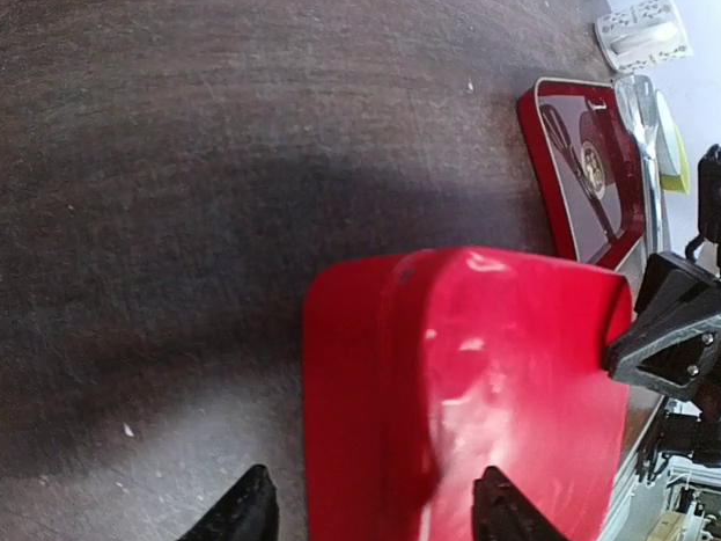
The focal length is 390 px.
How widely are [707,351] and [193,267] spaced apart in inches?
9.77

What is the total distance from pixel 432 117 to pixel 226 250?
131 millimetres

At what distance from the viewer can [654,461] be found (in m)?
0.420

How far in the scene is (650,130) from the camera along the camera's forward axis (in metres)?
0.288

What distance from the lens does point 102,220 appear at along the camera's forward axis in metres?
0.112

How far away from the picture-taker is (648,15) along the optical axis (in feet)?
1.037

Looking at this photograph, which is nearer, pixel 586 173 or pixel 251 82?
pixel 251 82

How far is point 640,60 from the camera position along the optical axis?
364 mm

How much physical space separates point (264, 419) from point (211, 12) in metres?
0.169

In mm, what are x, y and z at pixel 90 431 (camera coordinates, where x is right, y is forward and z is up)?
(-93, 104, -54)

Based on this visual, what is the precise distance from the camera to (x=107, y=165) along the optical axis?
11.2cm

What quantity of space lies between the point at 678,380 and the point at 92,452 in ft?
0.900

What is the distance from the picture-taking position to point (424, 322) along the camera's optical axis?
0.096 meters

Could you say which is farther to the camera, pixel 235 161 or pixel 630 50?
pixel 630 50

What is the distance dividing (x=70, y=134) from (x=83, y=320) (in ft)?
0.210

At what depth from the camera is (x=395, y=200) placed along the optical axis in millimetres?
180

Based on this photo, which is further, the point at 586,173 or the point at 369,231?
the point at 586,173

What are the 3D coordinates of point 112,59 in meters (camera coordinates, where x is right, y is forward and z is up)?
(-0.093, 0.112, 0.079)

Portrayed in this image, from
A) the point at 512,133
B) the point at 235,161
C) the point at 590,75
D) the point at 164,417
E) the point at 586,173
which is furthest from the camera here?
the point at 590,75

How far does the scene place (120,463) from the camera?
0.108 metres

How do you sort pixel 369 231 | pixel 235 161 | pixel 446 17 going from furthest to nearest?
pixel 446 17
pixel 369 231
pixel 235 161

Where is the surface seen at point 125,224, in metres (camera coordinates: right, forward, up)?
(-0.080, 0.116, 0.016)

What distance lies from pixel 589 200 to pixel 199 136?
0.314m
